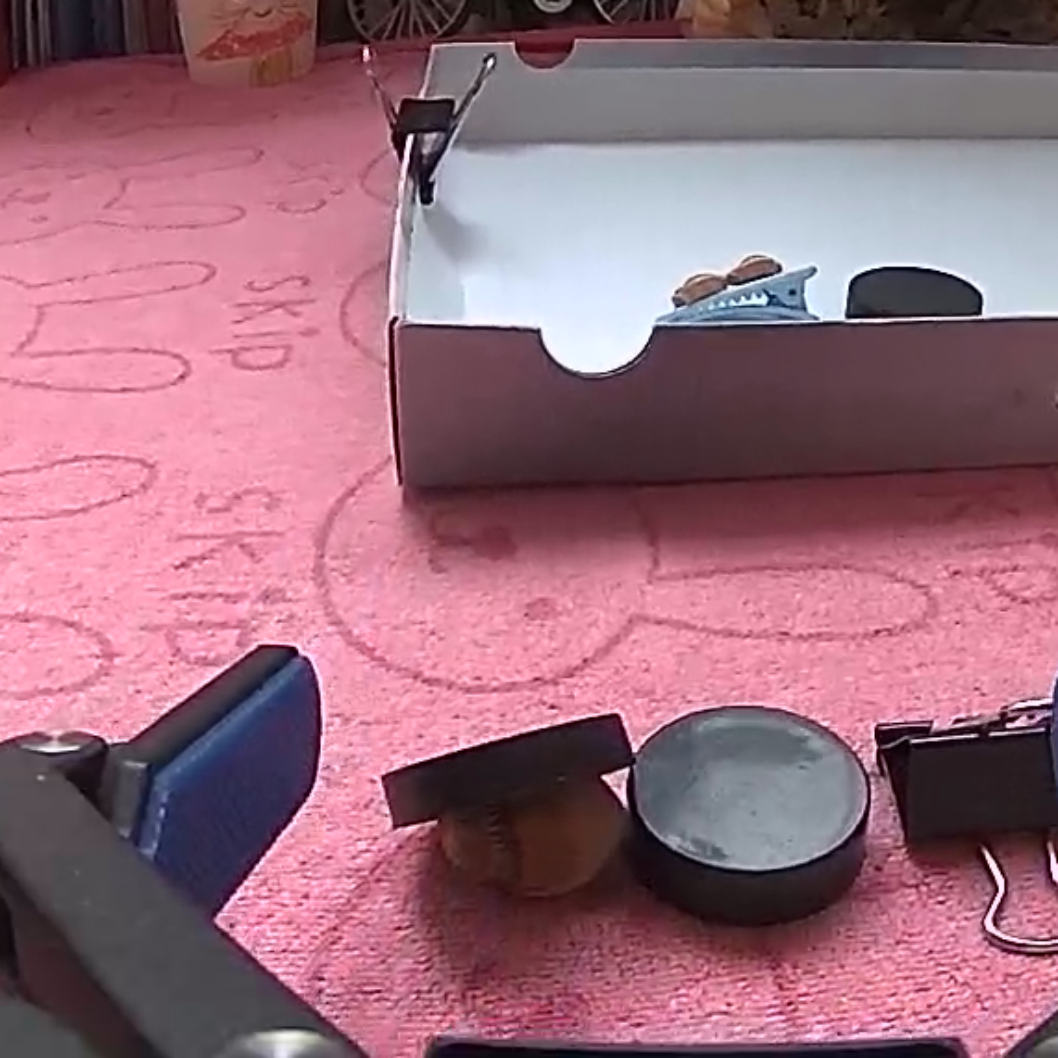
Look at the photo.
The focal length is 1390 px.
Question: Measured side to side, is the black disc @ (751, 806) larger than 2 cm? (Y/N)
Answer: Y

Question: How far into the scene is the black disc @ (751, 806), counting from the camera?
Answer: 17.8 cm

